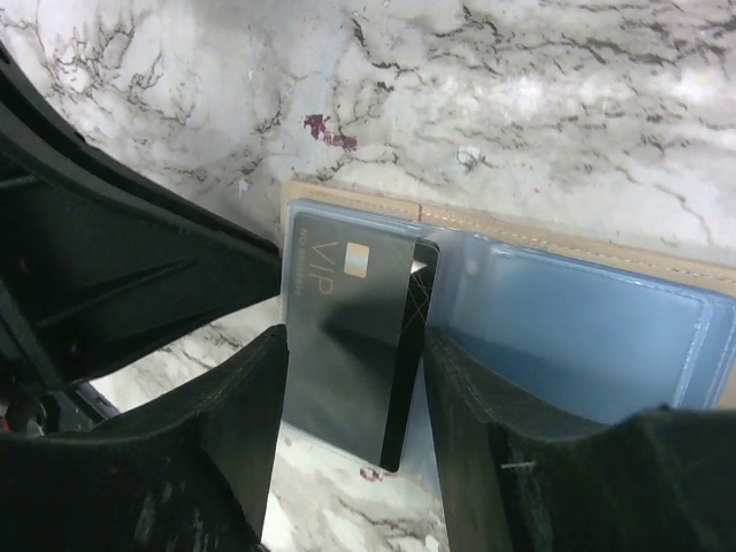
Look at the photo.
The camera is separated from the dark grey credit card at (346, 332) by 15.9 cm.
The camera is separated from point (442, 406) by 10.9 cm.
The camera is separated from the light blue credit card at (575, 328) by 12.8 cm.
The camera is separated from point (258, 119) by 18.3 cm.
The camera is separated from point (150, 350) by 15.4 cm.
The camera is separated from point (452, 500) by 9.8 cm.
